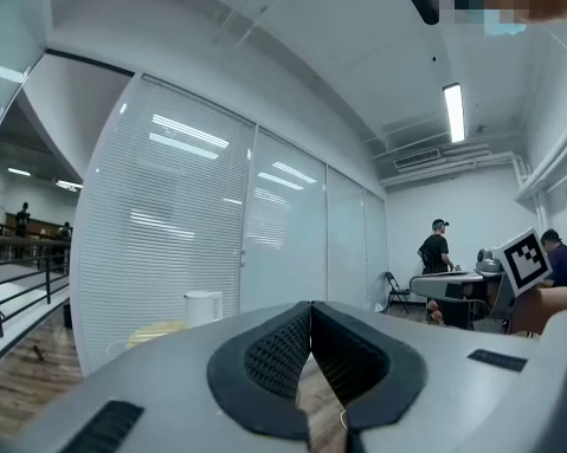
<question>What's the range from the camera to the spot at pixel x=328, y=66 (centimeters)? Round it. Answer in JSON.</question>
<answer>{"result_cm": 177}</answer>
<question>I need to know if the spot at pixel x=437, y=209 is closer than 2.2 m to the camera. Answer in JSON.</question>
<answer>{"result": false}</answer>
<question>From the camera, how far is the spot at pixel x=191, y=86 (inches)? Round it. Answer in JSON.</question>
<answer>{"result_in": 48}</answer>
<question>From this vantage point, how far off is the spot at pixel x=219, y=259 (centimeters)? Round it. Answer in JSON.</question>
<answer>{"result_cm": 137}</answer>
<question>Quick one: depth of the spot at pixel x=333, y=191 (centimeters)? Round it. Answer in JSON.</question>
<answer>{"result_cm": 245}</answer>
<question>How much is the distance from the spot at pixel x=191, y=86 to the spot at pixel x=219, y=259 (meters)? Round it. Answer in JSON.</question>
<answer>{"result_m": 1.49}</answer>
